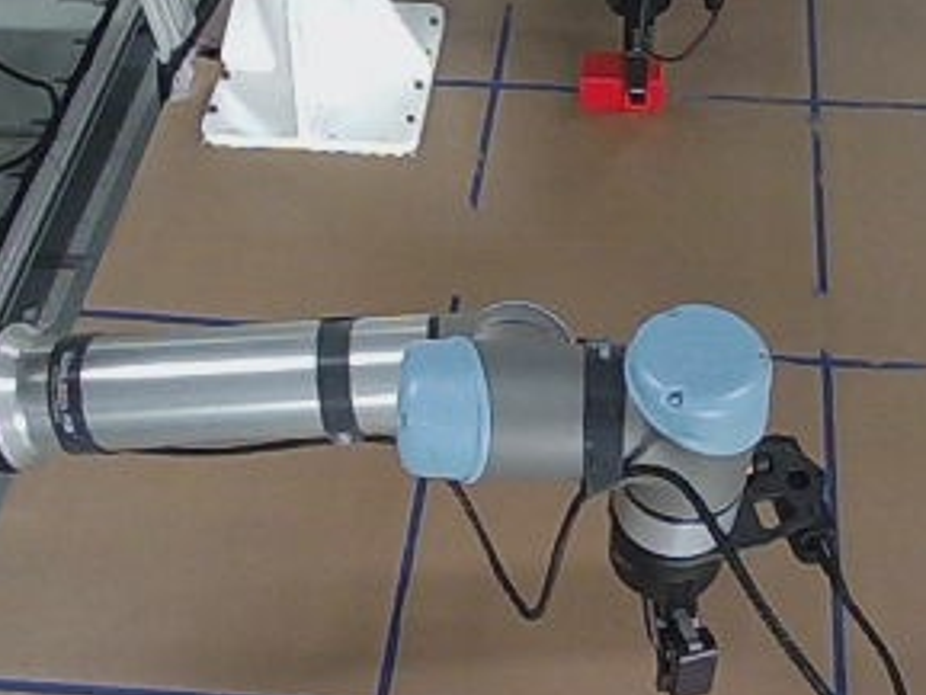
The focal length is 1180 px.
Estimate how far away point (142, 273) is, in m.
1.30
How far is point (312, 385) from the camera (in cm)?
72.5
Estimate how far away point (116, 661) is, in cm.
105.2
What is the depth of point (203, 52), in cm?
145.5
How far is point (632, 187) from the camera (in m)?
1.39
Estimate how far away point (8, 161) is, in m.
2.44
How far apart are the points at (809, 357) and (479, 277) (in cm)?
37.0
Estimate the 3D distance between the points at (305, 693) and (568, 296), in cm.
50.4
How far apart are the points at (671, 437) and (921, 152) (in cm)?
94.0
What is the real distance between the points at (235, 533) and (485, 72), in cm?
68.6
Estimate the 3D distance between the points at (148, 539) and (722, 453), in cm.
72.0
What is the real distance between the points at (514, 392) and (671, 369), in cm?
8.1
